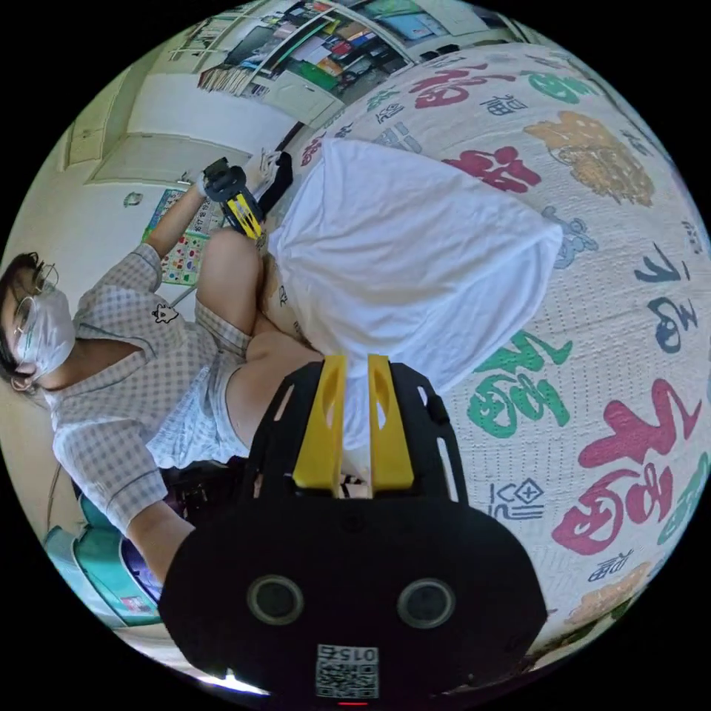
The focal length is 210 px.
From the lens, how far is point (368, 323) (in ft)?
0.927

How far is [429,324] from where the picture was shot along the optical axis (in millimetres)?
221

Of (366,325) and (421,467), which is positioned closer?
(421,467)

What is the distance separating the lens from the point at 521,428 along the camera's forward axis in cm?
15.6

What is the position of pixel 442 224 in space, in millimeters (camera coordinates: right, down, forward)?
(103, -162, 205)

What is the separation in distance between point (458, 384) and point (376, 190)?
314 millimetres

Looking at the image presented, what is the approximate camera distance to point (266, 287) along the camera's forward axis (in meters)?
0.564

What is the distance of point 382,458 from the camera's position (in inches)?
2.55

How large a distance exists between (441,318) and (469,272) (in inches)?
2.34

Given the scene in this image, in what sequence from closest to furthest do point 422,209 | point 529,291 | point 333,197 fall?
point 529,291 < point 422,209 < point 333,197

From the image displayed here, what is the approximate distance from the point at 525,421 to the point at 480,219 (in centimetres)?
21.5

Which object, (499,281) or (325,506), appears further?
(499,281)

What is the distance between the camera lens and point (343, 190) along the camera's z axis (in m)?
0.321

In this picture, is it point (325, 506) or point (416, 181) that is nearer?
point (325, 506)

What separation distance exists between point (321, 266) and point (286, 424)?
0.346m

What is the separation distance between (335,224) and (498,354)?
1.111 feet

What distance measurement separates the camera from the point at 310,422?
76 mm

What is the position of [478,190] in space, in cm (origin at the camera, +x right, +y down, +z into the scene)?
(14.2, -19.8, 16.9)

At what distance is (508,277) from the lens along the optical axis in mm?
163

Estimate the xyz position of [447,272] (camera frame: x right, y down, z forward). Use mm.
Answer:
(102, -98, 206)

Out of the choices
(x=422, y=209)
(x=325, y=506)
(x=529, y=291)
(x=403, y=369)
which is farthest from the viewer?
(x=422, y=209)

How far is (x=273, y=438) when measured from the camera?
7.0cm

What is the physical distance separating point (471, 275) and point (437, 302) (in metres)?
0.048
